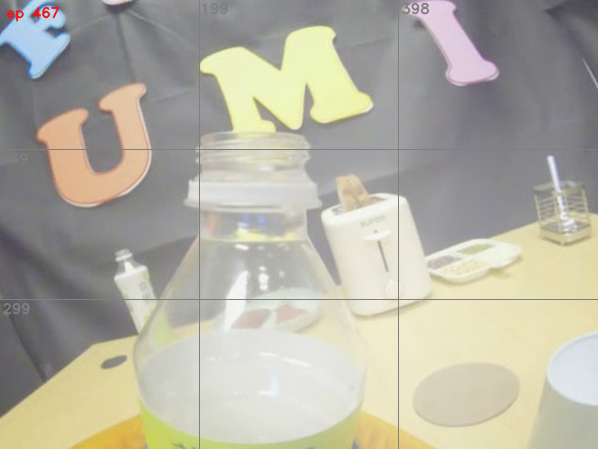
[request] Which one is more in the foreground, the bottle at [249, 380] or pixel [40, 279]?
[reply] The bottle at [249, 380].
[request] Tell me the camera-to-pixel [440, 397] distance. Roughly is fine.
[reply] 11 inches.
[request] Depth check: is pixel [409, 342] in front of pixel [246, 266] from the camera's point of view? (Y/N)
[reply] N.
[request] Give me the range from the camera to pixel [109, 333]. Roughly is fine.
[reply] 32 inches.
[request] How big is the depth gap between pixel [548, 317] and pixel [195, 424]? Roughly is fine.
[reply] 10 inches.
